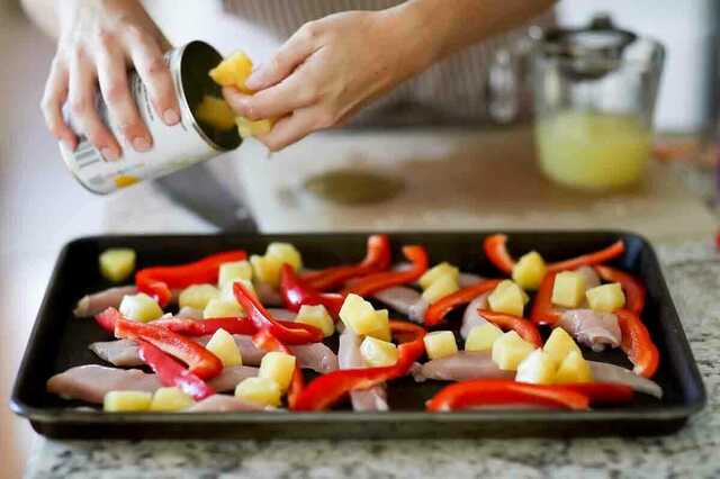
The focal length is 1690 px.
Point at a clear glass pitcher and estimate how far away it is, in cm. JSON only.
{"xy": [595, 104], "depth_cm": 138.4}
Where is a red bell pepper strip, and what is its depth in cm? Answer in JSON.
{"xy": [504, 395], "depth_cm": 96.1}
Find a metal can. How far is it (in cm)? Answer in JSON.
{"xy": [163, 136], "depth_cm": 105.4}
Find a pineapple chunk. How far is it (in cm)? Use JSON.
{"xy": [126, 401], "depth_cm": 95.8}
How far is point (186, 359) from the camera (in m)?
1.013
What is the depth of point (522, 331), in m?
1.051
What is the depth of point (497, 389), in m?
0.961
